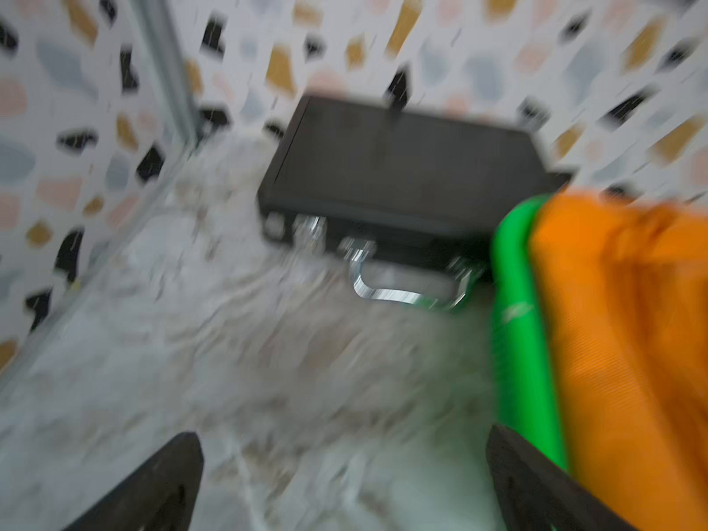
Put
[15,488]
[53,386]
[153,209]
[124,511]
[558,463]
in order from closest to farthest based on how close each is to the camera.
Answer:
[124,511]
[558,463]
[15,488]
[53,386]
[153,209]

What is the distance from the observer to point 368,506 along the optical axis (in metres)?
0.208

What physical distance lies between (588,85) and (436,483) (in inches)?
17.14

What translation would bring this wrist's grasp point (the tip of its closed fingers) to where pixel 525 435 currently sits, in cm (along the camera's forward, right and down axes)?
(6.5, 9.4, 3.2)

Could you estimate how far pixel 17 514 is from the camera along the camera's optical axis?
18.0 centimetres

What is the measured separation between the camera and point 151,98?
39.8cm

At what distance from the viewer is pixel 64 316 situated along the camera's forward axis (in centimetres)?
27.1

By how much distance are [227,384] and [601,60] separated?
50.5 centimetres

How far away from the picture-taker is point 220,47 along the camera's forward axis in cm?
37.2

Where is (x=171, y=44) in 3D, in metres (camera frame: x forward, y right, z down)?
(0.357, -0.222, -0.250)

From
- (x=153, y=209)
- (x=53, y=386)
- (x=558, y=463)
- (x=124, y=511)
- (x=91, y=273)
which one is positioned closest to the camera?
(x=124, y=511)

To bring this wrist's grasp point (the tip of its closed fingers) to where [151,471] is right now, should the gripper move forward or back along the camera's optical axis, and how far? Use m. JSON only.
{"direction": "back", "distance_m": 0.022}

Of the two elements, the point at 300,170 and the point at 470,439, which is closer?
the point at 470,439

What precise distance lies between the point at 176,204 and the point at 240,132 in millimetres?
143

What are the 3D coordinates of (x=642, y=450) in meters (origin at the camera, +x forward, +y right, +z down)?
(0.144, 0.137, 0.082)

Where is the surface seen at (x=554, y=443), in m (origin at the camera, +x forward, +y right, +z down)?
(0.155, 0.103, 0.086)

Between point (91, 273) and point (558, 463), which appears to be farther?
point (91, 273)

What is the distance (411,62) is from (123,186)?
0.392 meters

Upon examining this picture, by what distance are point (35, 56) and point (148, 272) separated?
202 millimetres

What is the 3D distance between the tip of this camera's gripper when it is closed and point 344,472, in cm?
15.6

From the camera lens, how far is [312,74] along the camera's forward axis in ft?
1.252

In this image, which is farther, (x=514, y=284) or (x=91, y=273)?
(x=91, y=273)

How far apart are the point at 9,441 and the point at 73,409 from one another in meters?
0.039

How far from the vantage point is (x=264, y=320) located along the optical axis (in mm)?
287

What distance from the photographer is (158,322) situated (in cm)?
27.3

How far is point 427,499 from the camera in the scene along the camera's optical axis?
216 mm

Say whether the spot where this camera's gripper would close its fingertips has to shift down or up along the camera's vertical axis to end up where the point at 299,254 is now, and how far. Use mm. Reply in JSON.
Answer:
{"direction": "up", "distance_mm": 64}
